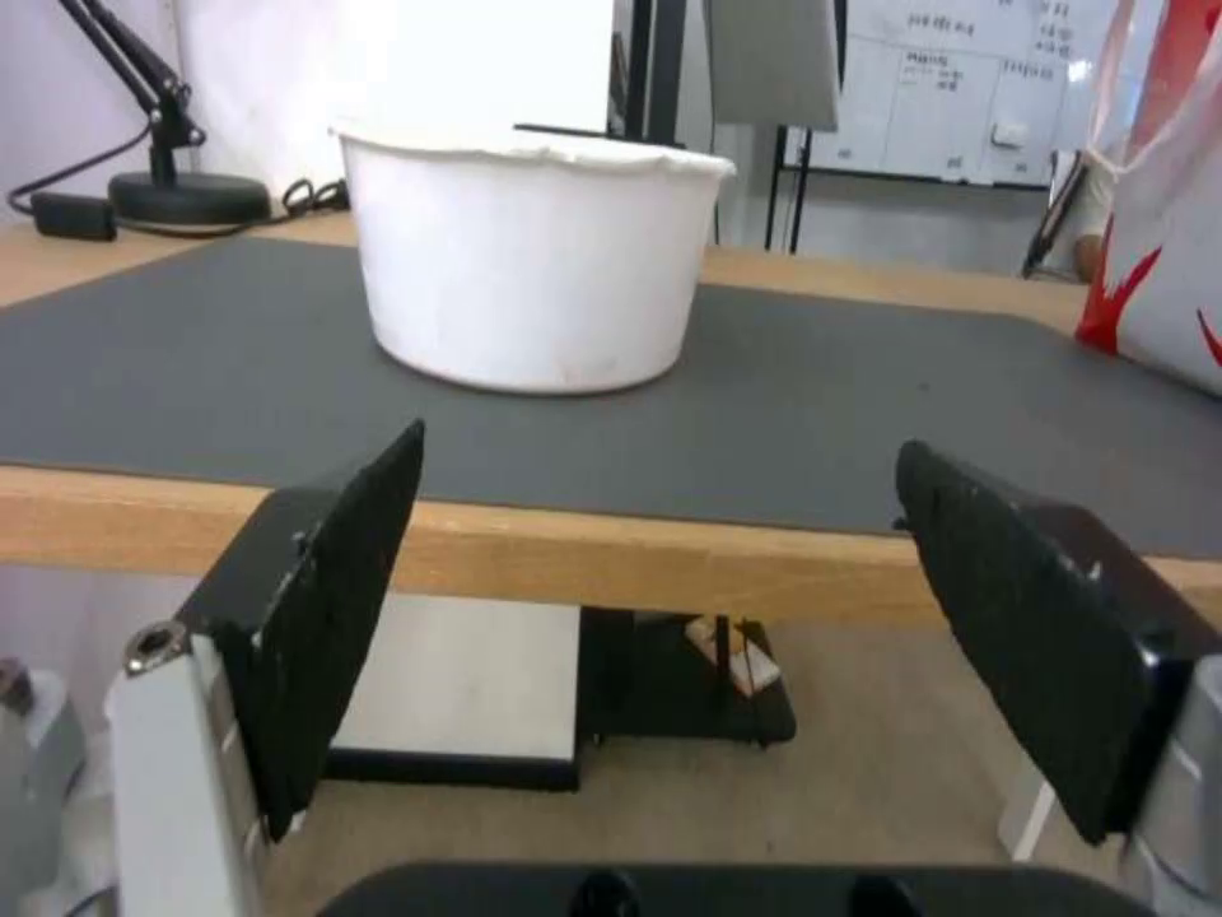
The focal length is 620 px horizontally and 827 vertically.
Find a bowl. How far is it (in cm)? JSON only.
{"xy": [530, 260], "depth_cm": 29.2}
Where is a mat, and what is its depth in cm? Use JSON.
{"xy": [791, 406], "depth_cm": 35.2}
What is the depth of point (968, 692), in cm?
145.2
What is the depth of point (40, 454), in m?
0.24
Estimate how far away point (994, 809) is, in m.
1.20
